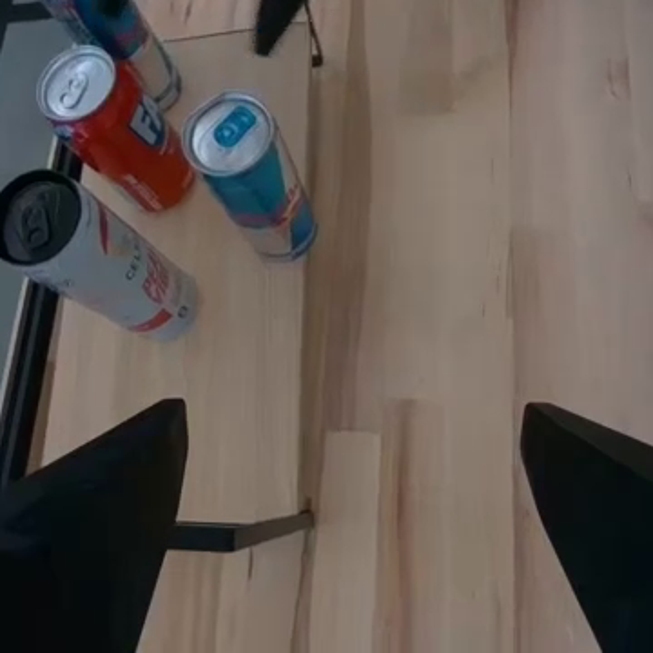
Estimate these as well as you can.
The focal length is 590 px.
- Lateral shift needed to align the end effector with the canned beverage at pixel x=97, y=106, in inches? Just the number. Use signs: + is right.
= -5.7
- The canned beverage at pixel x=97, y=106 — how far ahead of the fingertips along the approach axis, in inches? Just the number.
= 11.3
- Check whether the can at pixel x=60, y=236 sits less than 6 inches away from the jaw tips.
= no
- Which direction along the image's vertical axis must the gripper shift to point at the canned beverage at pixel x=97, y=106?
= up
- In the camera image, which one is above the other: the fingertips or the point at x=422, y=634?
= the fingertips
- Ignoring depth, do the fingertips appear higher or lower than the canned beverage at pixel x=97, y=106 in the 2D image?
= lower
